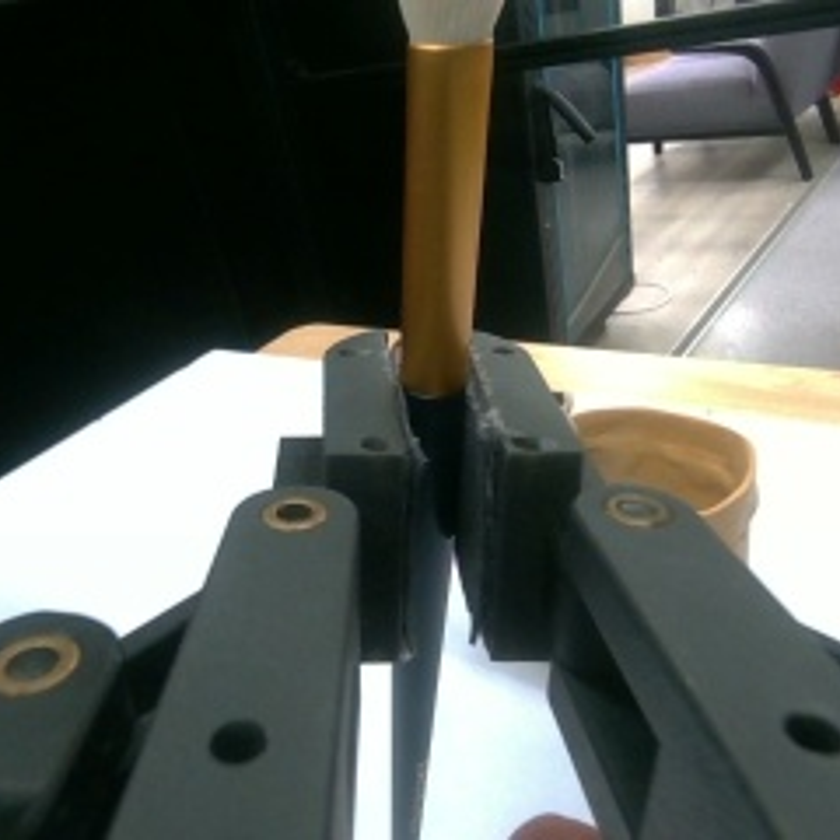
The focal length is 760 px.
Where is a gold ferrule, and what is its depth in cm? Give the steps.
Position in the image: (446, 68)
Endpoints: (441, 394), (450, 48)
Size in pixels = √((450 − 441)² + (394 − 48)²) = 346 px
True size ≈ 4.1 cm
Distance = focal length × true size ÷ size in pixels = 760 × 4.1 ÷ 346 = 9.0 cm
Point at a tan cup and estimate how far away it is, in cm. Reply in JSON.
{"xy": [663, 449], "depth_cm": 28.4}
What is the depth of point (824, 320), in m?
1.867
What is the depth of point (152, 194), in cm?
135.1
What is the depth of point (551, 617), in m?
0.085
